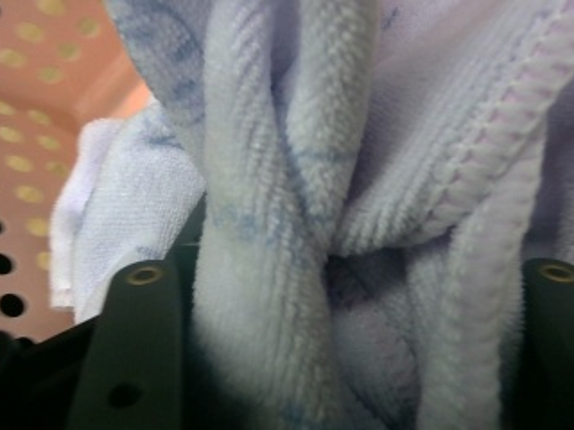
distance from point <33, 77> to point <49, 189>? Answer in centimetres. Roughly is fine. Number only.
5
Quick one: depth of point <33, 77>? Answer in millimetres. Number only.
176
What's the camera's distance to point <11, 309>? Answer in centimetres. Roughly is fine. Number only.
12
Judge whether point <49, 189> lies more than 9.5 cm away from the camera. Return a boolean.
true
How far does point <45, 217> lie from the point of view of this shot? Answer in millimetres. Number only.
152
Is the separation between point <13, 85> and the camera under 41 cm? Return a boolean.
true
